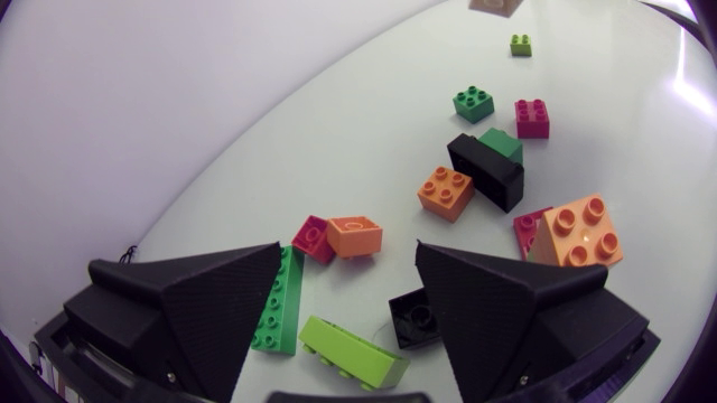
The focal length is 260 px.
which of pixel (233, 30) and the orange brick at pixel (354, 235) does the camera see from farther away
=> Pixel (233, 30).
Depth of the red brick at pixel (314, 236) from the viewer?
=> 20.9 cm.
Depth check: is the lime brick at pixel (353, 354) in front of the long dark green brick at pixel (280, 302) from the camera's point of view? (yes/no)
=> Yes.
In this picture, how far from the camera is pixel (354, 354)?
=> 11.6 cm.
What's the front-to-back distance from the small black brick at pixel (413, 319) to pixel (260, 373), relative to the camera?
=> 3.4 cm.
